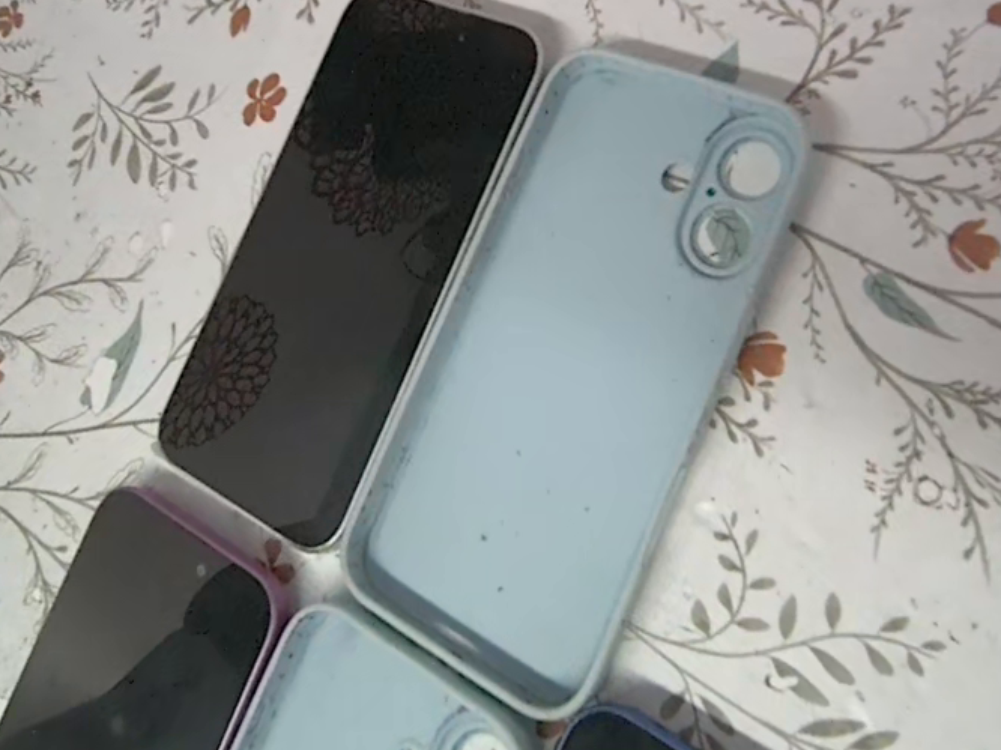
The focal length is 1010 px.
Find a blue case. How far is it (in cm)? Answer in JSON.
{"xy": [592, 319], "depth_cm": 26.3}
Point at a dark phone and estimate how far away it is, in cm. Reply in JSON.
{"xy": [402, 125], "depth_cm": 29.3}
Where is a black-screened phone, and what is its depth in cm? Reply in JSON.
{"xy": [161, 619], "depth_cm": 27.6}
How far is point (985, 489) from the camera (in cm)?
21.9
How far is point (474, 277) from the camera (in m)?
0.281
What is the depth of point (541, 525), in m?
0.253
